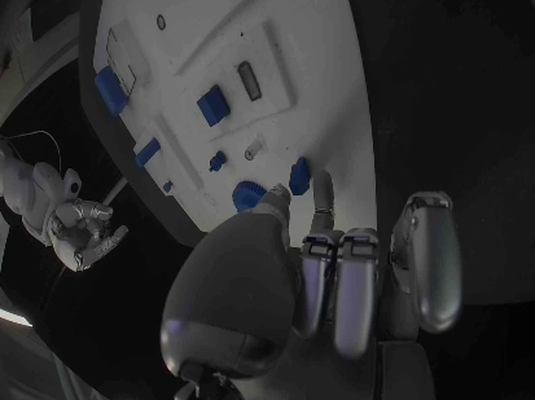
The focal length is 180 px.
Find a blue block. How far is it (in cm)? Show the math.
Position in the image: (213, 105)
Opposite edges: (207, 94), (220, 119)
Span in the image = √((220 - 207)² + (119 - 94)²) = 28 px
Actual span ≈ 2.0 cm
Depth = focal length × actual span / span in the image = 180 × 2.0 / 28 = 12.9 cm
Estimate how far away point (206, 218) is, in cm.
33.5
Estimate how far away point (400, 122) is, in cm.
10.3
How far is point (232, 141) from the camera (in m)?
0.175
